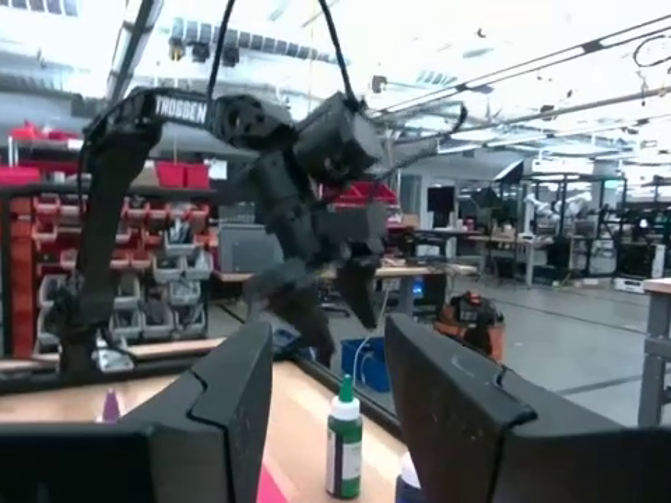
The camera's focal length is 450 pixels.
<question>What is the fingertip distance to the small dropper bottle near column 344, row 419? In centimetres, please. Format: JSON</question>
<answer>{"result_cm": 35.6}</answer>
